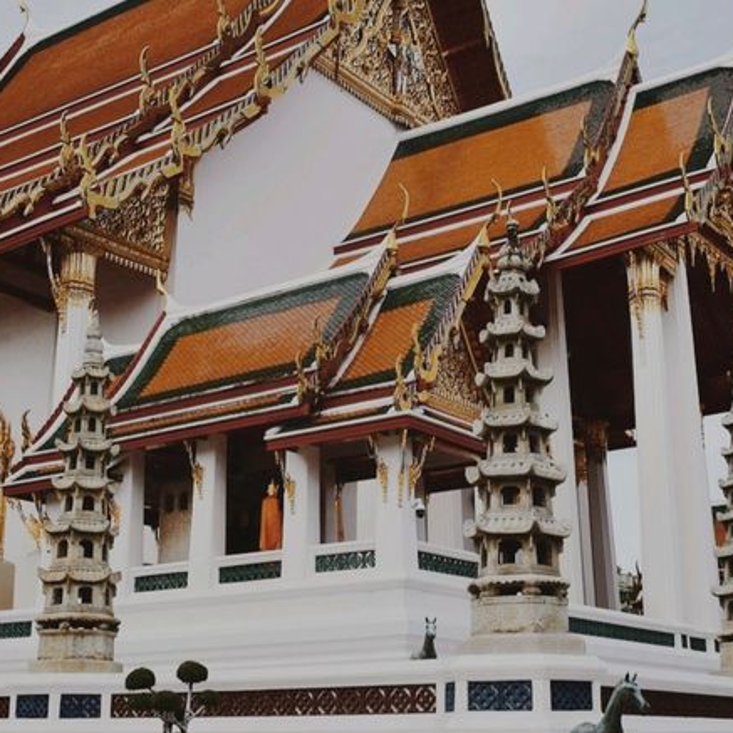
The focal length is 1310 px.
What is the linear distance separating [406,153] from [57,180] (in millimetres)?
5358

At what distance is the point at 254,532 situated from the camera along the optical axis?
11753 millimetres

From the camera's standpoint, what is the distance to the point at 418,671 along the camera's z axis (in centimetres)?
684

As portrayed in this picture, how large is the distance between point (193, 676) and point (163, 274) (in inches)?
277

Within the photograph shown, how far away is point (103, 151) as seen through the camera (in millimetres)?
13130

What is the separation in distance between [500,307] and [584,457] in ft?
37.1

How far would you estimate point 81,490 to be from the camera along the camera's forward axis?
8590mm

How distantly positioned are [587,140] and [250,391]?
17.3 feet

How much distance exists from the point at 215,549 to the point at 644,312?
16.6ft

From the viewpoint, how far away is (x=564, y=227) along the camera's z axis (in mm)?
12983

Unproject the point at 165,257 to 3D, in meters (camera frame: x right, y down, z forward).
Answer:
(-2.04, -1.11, 13.27)

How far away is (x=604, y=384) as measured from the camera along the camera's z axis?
707 inches

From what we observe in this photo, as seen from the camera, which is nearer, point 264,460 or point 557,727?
point 557,727

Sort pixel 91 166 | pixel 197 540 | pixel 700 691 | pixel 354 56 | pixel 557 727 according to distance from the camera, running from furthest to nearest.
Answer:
pixel 354 56, pixel 91 166, pixel 197 540, pixel 700 691, pixel 557 727

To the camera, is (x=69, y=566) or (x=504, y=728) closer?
(x=504, y=728)

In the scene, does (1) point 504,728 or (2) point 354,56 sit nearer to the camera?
(1) point 504,728

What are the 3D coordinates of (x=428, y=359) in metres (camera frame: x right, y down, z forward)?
(0.46, -0.05, 9.60)

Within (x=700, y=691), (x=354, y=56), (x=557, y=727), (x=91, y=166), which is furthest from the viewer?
(x=354, y=56)

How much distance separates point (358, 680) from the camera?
700 centimetres

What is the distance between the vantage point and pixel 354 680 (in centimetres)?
701

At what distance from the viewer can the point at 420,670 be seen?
683 centimetres

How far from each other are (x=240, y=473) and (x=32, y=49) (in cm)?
1153

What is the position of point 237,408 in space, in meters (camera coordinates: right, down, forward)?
(-1.01, 0.33, 10.25)
